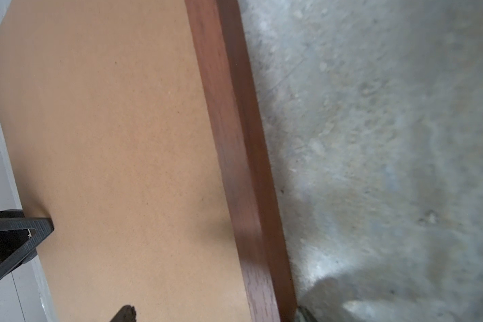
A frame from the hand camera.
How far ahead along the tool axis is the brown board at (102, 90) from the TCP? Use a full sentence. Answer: The approach depth from the fingertips to the brown board at (102, 90) is about 0.098 meters.
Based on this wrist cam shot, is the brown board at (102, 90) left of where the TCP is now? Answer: yes
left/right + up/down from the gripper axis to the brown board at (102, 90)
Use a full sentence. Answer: The sideways and vertical offset from the gripper's axis to the brown board at (102, 90) is 0.073 meters to the left and 0.074 meters up.
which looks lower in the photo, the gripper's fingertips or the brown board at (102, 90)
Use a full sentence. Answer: In the photo, the gripper's fingertips appear lower than the brown board at (102, 90).
